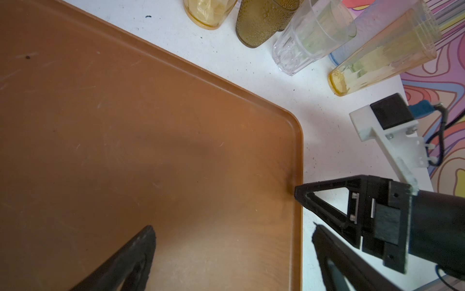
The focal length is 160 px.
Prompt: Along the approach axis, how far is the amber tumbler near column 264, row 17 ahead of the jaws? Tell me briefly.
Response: I'd say 20.0 centimetres.

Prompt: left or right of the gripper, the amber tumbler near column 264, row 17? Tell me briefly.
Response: From what I can see, right.

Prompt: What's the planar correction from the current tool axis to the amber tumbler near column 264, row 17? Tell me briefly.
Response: The gripper should go 4.3 centimetres right and 12.9 centimetres up.

